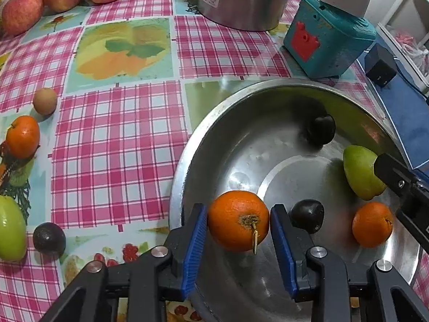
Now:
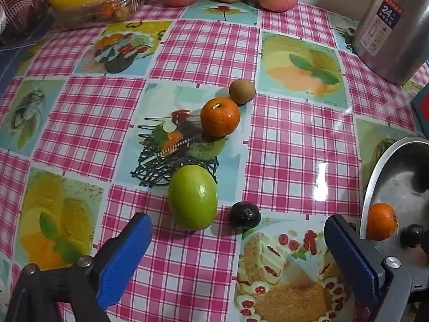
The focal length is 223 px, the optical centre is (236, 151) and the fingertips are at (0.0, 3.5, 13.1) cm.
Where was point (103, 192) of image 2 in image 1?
out of view
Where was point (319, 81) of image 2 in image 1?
[136, 58]
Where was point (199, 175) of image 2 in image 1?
out of view
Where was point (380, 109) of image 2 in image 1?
[226, 63]
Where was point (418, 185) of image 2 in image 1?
[307, 144]
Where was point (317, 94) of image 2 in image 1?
[131, 73]
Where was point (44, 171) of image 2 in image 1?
out of view
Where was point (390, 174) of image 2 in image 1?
[247, 140]
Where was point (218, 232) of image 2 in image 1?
[40, 260]
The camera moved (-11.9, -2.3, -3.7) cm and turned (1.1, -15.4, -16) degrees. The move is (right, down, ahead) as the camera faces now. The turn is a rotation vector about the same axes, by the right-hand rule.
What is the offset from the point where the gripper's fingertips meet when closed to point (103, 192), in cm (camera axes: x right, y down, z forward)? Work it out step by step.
Same point in image 1: out of view, so can't triangulate
Depth by eye ≈ 18.0 cm
Right of the camera ≈ -12.5 cm
Down from the camera ≈ 3.9 cm
From the fingertips = (right, down, depth) − fingertips = (-12.5, 3.9, 18.0) − (0.0, 3.5, 13.1) = (-12.5, 0.4, 4.9) cm
If I closed now, would that point be between the fingertips? no
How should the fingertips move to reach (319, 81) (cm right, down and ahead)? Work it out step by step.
Same point in image 1: (136, 58)
Lens distortion: too large to triangulate
Depth by eye ≈ 25.4 cm
Right of the camera ≈ 10.2 cm
Down from the camera ≈ -8.6 cm
From the fingertips = (right, down, depth) − fingertips = (10.2, -8.6, 25.4) − (0.0, 3.5, 13.1) = (10.2, -12.1, 12.3) cm
If I closed now, would that point be between the fingertips? no
